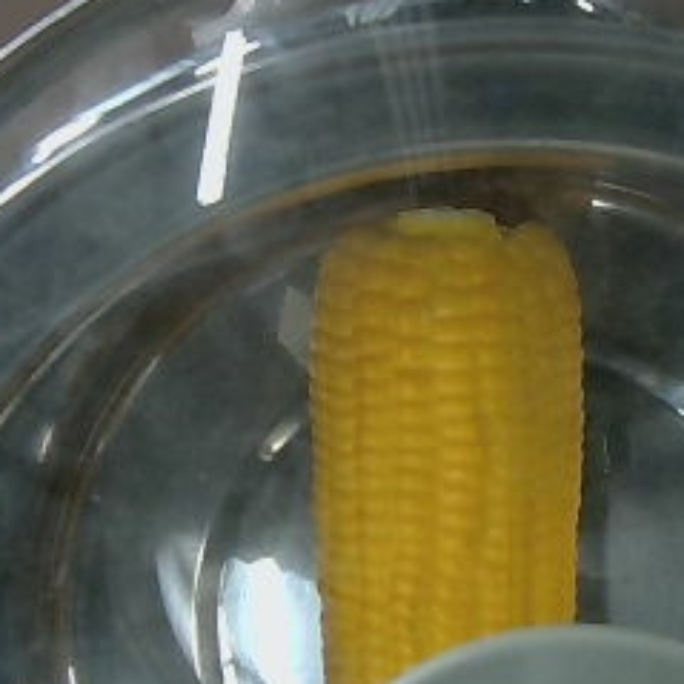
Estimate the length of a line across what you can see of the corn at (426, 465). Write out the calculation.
Actual size ~ 5.0 cm
Opposite edges: (314, 470), (583, 459)
Size in pixels = sqrt((583 - 314)**2 + (470 - 459)**2) = 269 px
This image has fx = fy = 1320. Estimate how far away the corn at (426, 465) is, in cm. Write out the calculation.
Depth = focal length * actual size / size in pixels = 1320 * 5.0 / 269 = 24.5 cm
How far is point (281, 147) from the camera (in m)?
0.191
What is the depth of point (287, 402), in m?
0.276
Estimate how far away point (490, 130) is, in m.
0.200
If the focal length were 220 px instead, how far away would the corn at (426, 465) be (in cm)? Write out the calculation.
Depth = focal length * actual size / size in pixels = 220 * 5.0 / 269 = 4.1 cm
